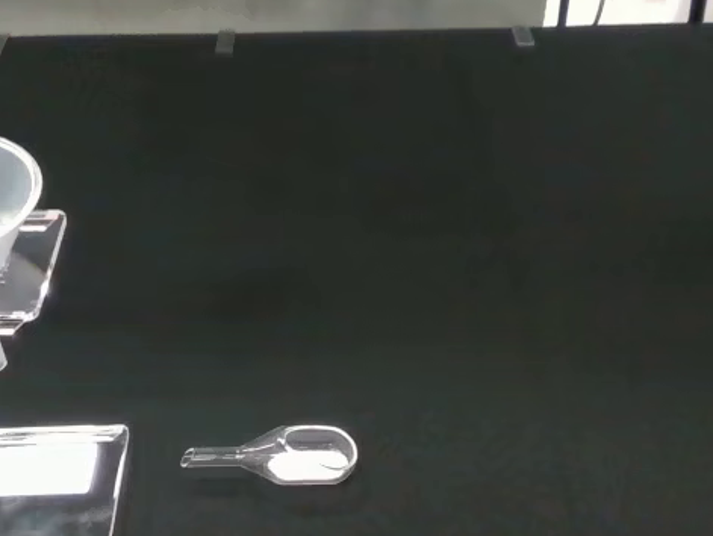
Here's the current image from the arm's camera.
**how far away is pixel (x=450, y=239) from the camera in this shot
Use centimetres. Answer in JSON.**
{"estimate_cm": 72.4}

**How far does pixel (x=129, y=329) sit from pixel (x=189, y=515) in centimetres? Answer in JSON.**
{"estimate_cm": 16.4}

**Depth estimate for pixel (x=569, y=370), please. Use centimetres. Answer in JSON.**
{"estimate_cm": 62.2}

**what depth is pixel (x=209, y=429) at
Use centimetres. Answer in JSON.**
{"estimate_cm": 58.1}

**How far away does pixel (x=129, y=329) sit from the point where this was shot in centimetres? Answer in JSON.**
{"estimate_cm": 64.7}

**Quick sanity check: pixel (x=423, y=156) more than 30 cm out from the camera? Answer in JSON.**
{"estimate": true}

